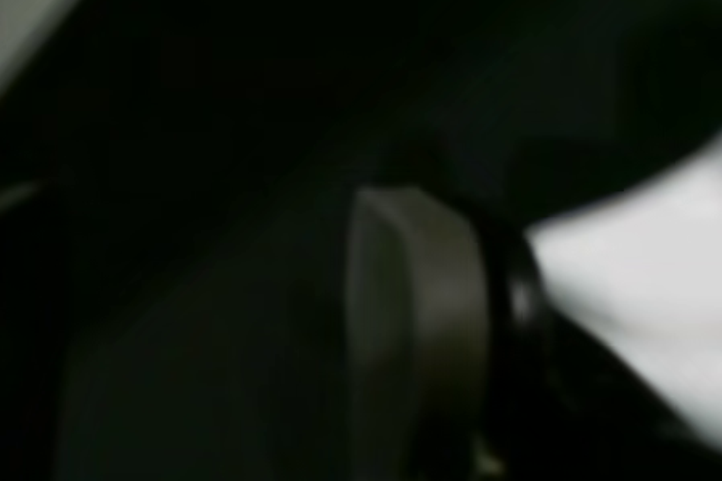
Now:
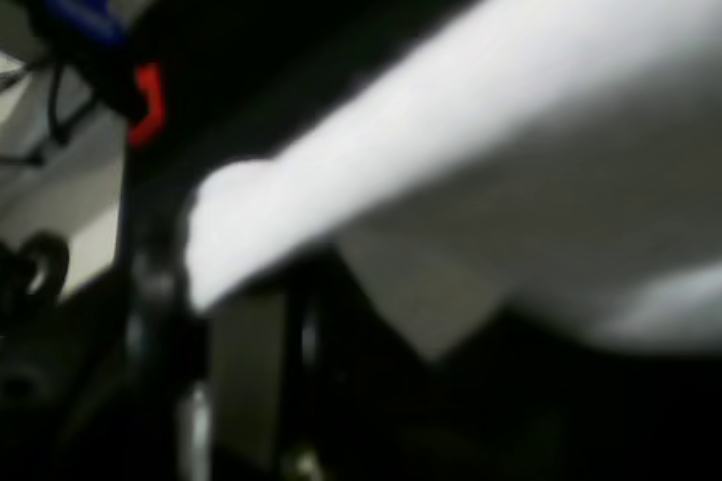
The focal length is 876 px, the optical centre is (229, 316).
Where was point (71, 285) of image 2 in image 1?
out of view
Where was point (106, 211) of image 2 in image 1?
out of view
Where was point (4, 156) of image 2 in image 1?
out of view
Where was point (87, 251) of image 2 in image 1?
out of view
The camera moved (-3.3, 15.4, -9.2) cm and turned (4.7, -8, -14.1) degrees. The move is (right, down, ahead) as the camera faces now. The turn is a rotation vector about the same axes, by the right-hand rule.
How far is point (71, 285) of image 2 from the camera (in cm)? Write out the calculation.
Same point in image 1: out of view, so can't triangulate
Depth by eye ≈ 57.0 cm
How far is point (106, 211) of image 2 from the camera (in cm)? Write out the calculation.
Same point in image 1: out of view, so can't triangulate
Depth by eye ≈ 56.5 cm
